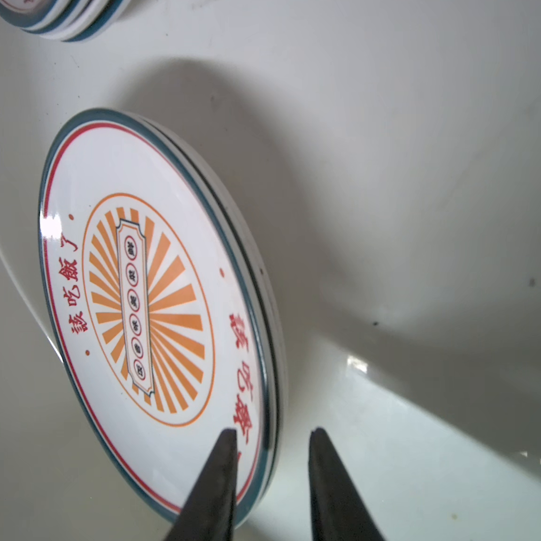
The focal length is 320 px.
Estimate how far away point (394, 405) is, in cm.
10.0
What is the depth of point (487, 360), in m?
0.081
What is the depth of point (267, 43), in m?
0.095
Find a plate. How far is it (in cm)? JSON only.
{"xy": [163, 328], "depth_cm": 14.8}
